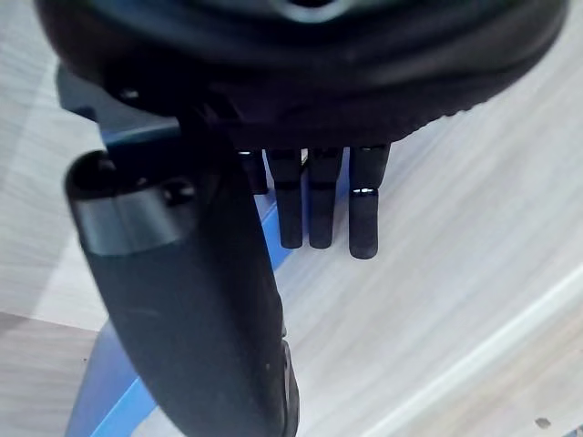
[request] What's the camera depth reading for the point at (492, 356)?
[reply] 97 mm
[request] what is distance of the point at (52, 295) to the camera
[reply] 401 mm
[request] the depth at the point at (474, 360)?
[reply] 99 mm
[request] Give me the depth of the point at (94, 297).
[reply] 422 mm
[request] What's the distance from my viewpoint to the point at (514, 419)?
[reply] 94 mm
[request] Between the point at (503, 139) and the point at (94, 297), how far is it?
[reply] 526 mm
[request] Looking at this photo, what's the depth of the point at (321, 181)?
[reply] 130 mm
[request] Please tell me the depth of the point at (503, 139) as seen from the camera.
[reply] 122 mm
